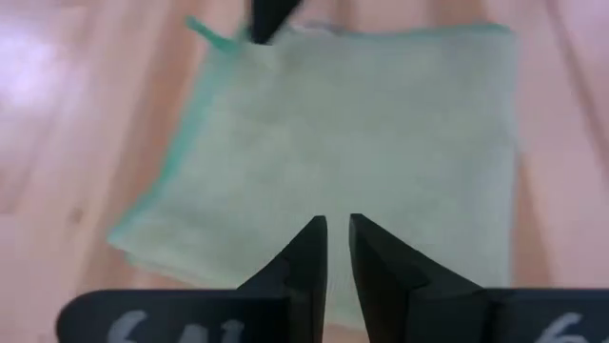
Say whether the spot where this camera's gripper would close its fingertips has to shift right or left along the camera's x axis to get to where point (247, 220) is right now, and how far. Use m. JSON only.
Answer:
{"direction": "left", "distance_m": 0.044}

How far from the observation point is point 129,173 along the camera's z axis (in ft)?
0.673

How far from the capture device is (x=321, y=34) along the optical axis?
22.2 cm

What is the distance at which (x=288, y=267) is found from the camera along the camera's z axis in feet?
0.219

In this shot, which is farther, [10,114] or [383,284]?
[10,114]

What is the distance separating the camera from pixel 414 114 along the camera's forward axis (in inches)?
7.25

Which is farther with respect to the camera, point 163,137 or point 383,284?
point 163,137

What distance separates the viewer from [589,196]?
0.491 feet

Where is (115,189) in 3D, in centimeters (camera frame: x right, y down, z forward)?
(-12.7, 0.9, 20.2)

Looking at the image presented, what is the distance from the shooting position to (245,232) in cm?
17.4

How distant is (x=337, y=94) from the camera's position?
0.200 metres

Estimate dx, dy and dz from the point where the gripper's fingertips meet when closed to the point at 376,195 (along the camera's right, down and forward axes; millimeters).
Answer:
(28, -8, 60)

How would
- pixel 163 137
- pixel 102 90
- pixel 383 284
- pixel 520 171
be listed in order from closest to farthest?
1. pixel 383 284
2. pixel 520 171
3. pixel 163 137
4. pixel 102 90

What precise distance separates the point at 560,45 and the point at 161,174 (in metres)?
0.261

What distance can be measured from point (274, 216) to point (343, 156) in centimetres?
5.3

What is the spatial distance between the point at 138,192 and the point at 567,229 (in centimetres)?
24.0

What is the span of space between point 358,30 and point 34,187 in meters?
0.255

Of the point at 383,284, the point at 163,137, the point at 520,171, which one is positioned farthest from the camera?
the point at 163,137

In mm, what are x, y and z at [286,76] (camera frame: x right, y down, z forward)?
(-14, -68, 213)

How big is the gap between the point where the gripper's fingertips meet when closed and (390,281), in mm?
45

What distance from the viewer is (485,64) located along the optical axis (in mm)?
188

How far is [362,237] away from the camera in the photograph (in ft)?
0.280

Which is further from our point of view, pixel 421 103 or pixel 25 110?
pixel 25 110

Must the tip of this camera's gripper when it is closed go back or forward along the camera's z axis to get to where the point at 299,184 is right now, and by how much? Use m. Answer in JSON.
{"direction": "forward", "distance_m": 0.071}

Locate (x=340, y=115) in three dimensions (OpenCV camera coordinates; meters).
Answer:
(0.020, -0.037, 0.193)

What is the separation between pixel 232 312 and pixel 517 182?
0.560 ft

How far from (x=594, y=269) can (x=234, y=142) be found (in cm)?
19.8
